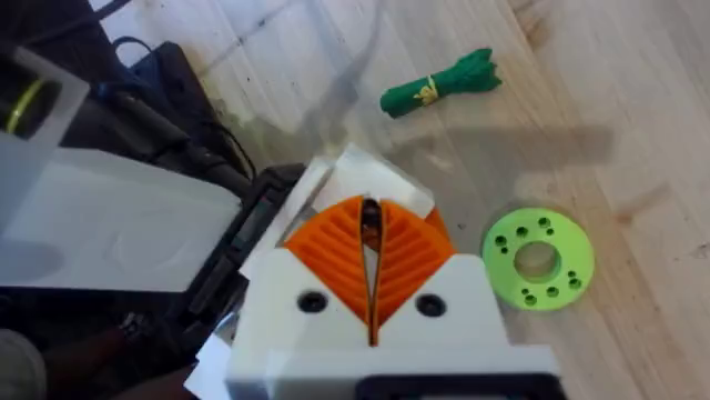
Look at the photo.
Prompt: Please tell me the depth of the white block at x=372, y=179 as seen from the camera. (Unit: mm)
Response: I'd say 203 mm.

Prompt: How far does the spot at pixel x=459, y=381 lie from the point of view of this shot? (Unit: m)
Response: Around 0.091 m.

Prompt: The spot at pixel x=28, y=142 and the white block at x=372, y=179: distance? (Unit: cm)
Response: Somewhere around 13.4 cm.

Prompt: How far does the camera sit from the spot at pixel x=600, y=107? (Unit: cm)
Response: 34.1 cm.

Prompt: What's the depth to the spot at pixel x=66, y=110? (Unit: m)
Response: It's 0.126 m away.

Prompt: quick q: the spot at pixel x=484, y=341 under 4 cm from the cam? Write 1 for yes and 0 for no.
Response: 0

